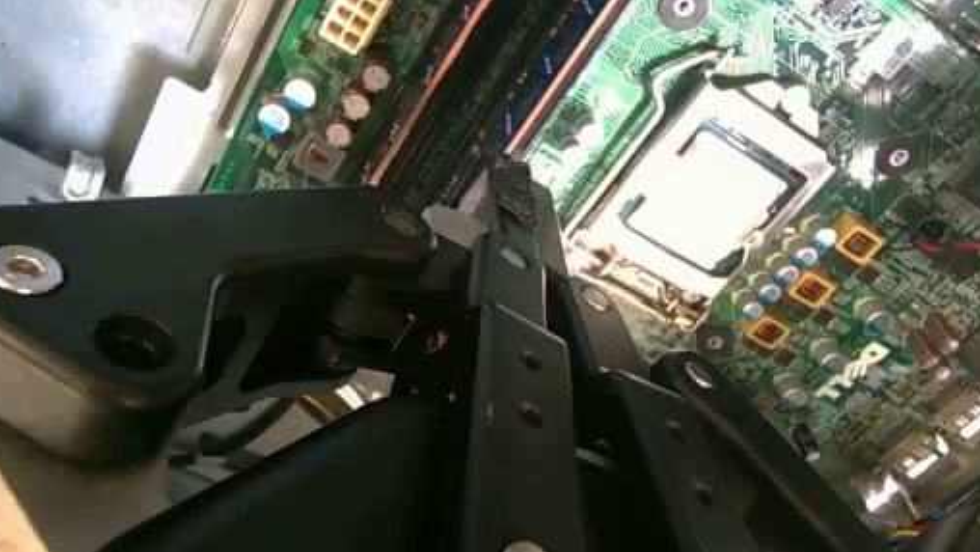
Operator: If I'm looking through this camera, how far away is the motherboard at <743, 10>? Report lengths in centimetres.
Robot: 18.5 cm
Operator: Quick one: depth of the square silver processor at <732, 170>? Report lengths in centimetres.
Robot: 20.1 cm
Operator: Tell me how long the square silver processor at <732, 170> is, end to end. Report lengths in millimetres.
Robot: 64 mm
